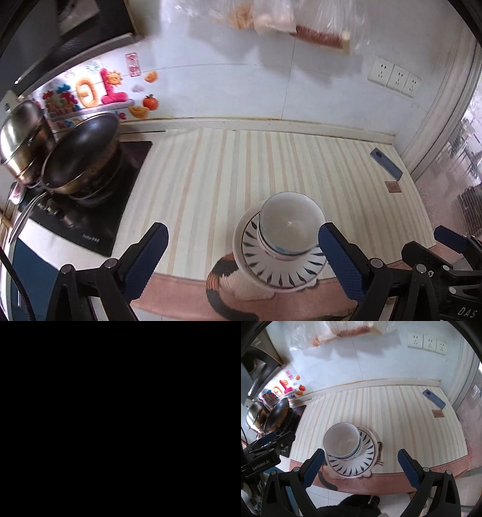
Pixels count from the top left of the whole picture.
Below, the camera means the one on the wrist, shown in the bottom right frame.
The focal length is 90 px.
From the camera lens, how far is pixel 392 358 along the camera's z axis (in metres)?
0.379

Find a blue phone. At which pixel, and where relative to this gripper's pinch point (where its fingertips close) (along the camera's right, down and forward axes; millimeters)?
(434, 399), offset (424, -174, 273)

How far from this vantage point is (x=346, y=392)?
573 millimetres

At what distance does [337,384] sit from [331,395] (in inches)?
3.42

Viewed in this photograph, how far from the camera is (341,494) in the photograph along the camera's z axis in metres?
0.894

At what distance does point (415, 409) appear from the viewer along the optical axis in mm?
407

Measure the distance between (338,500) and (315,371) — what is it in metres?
1.362

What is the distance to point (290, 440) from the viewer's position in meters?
0.125

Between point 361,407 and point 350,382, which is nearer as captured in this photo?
point 361,407

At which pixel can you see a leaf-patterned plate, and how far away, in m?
(367, 455), 0.320 m

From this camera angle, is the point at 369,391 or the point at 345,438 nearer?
the point at 345,438

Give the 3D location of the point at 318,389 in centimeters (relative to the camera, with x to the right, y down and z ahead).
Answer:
(-30.1, -24.3, 58.9)

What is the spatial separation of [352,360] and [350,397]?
0.726ft

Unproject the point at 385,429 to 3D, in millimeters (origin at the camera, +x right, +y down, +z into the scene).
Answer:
(104, 25, 388)

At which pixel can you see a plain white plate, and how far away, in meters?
[376, 449], 0.311 meters

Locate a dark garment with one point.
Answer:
[349, 506]

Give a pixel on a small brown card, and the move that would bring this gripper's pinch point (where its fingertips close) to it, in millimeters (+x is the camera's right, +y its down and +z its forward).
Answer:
(437, 413), offset (405, -88, 232)

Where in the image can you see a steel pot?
(254, 414)

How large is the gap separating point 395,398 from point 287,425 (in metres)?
0.690

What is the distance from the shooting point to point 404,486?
0.251 m

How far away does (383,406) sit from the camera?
0.452 m

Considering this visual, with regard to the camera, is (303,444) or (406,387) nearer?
(303,444)

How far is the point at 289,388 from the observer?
0.542 metres
